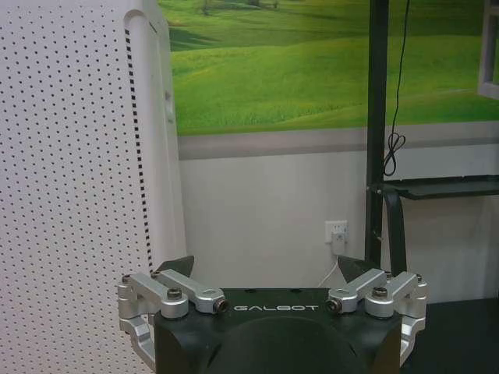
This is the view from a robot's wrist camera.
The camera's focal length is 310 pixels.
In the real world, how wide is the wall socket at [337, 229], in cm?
approx. 8.0 centimeters
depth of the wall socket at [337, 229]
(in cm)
approx. 112.8 centimeters
